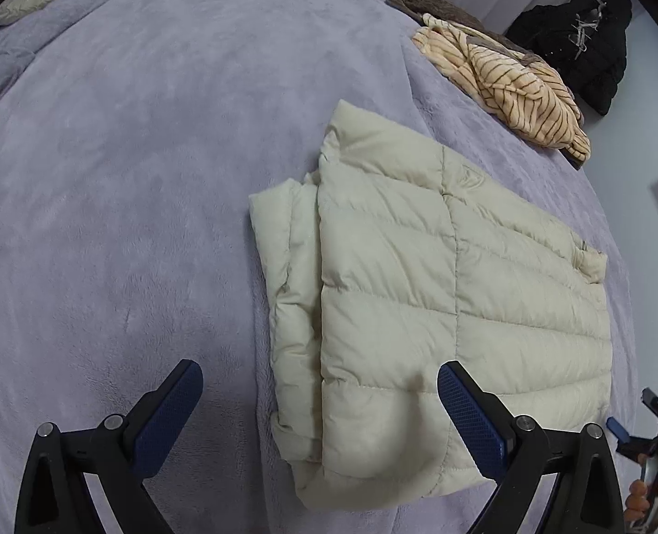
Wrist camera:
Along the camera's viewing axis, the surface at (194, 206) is 16.9 centimeters out.
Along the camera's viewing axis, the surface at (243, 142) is 19.7 centimeters out.
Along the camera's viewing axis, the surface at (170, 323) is 14.2 centimeters out.
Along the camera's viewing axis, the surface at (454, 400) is 9.2 centimeters out.
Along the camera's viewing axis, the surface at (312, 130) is 22.5 centimeters out.
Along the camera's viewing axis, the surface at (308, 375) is 13.6 centimeters out.
